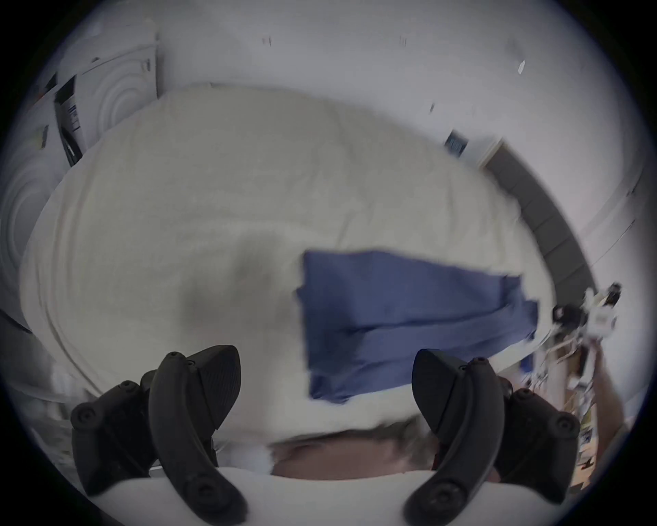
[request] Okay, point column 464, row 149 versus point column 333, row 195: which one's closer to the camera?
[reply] The closer one is point column 333, row 195.
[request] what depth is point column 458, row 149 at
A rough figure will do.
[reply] It's about 101 cm away.
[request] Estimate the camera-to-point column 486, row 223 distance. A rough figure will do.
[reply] Around 52 cm.
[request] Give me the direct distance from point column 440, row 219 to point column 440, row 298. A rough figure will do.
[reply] Somewhere around 22 cm.
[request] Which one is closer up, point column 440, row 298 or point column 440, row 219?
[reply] Point column 440, row 298 is in front.
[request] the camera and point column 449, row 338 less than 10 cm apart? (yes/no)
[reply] no
